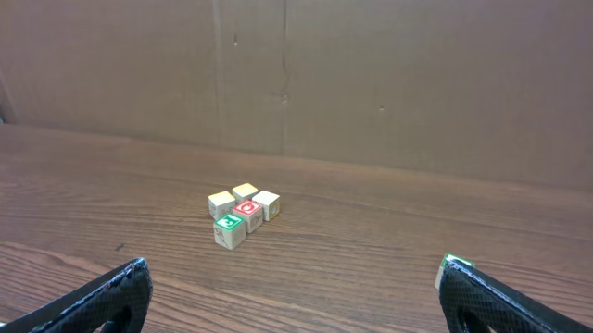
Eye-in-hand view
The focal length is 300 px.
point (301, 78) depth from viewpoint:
58.7 centimeters
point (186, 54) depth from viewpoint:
62.7 centimeters
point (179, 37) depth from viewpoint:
61.7 centimeters
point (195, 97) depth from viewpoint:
66.1 centimeters
